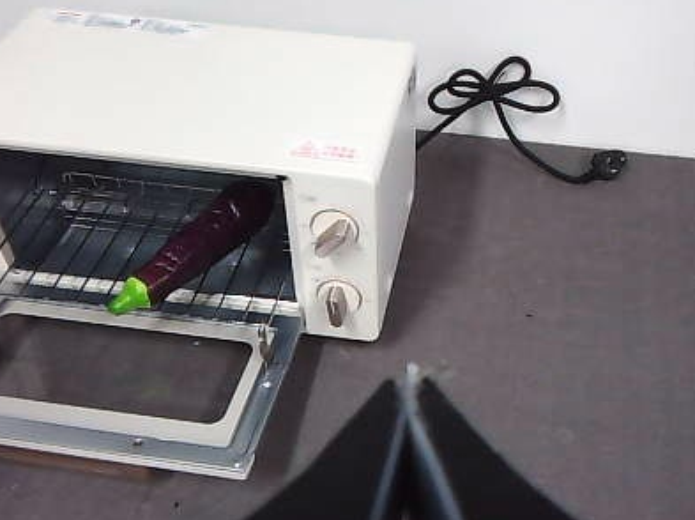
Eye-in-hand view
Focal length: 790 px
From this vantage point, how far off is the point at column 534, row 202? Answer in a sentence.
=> In this image, the depth of the point at column 534, row 202 is roughly 862 millimeters.
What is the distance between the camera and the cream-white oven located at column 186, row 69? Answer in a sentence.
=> The distance from the camera to the cream-white oven located at column 186, row 69 comes out to 677 millimeters.
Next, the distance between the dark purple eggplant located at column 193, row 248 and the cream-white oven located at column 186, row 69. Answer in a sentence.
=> Measured in 3D, the distance from the dark purple eggplant located at column 193, row 248 to the cream-white oven located at column 186, row 69 is 153 millimeters.
